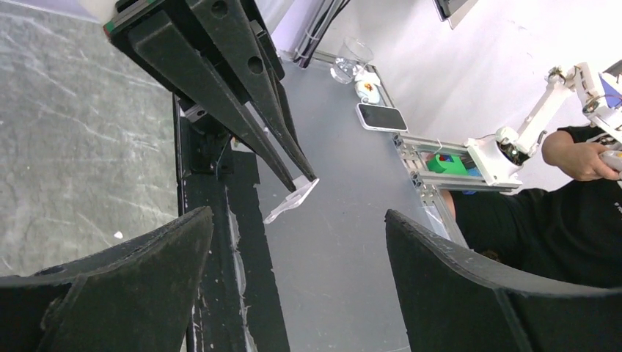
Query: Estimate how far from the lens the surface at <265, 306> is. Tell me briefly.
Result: Around 42.5 cm.
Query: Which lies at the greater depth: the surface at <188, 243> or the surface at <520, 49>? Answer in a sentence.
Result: The surface at <520, 49> is farther.
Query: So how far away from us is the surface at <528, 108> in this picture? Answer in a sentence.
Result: The depth is 191.1 cm.
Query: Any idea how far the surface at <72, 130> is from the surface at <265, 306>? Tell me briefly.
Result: Roughly 36.8 cm.
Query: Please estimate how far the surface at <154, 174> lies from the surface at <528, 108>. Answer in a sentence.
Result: It's about 216.8 cm.
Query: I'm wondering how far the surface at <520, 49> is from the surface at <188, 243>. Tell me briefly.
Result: Close to 176.6 cm.
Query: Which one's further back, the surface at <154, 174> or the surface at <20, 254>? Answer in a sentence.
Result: The more distant is the surface at <154, 174>.
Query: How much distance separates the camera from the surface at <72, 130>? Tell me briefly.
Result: Estimated at 44.5 cm.
